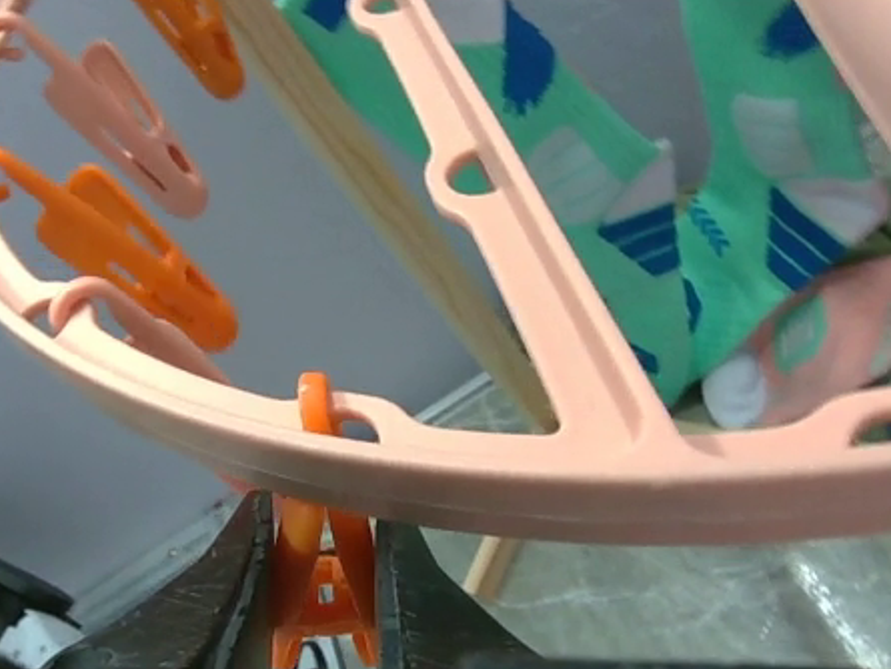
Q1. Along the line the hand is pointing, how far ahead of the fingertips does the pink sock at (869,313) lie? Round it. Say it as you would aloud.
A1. Twenty-three centimetres.

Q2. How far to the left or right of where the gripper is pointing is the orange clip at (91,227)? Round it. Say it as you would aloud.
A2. Left by five centimetres.

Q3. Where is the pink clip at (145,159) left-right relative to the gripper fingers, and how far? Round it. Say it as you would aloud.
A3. Left by five centimetres.

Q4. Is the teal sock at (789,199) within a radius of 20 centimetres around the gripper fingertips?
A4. No.

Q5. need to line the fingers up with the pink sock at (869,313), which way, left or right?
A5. Right.

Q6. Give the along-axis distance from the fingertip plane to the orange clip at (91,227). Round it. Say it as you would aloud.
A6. Four centimetres.

